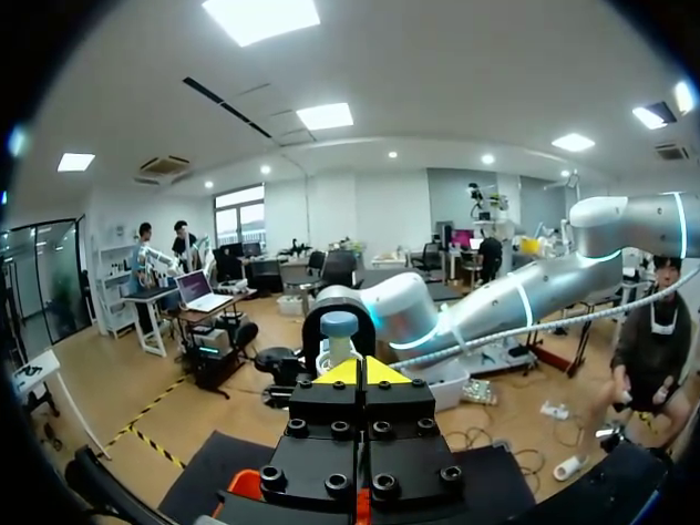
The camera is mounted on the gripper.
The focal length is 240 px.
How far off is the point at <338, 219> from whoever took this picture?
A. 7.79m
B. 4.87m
B
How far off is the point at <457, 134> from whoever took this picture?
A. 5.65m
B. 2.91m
B
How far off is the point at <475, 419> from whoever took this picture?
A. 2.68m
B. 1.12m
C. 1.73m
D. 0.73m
B
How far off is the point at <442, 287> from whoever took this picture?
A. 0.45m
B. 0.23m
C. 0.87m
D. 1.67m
D
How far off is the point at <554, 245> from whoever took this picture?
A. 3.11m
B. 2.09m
A
